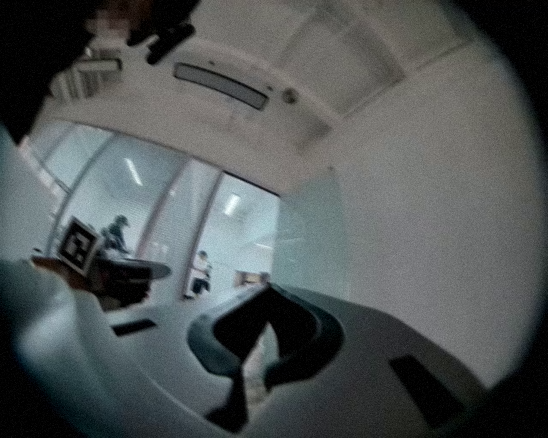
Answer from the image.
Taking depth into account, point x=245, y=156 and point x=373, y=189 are 167 centimeters apart.
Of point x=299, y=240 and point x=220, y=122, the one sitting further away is point x=220, y=122.
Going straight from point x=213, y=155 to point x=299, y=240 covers 152 centimeters.
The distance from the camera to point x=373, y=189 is 90 centimeters.
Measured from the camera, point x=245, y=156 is 178 centimeters away.
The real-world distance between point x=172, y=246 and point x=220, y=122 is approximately 198 centimeters.
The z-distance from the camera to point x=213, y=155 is 151 centimeters.
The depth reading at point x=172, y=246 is 101 centimeters.
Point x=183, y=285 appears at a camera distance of 95 centimeters.
